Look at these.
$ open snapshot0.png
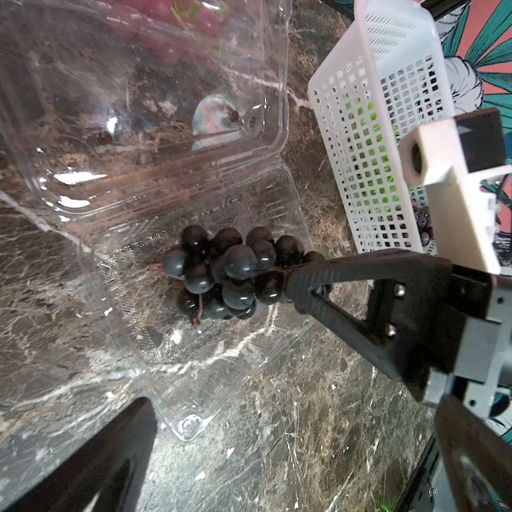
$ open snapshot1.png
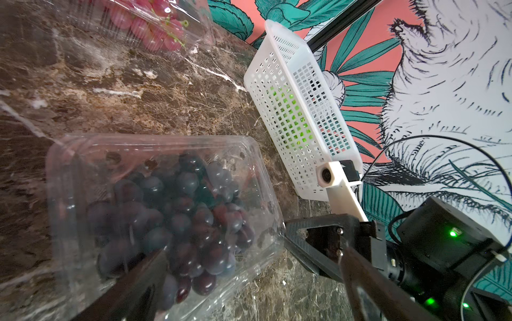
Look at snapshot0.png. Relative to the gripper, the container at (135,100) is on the left.
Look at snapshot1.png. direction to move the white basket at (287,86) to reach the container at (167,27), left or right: left
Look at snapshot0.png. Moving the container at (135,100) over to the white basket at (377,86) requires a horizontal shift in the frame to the right.
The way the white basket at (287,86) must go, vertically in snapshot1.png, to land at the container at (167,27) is up.
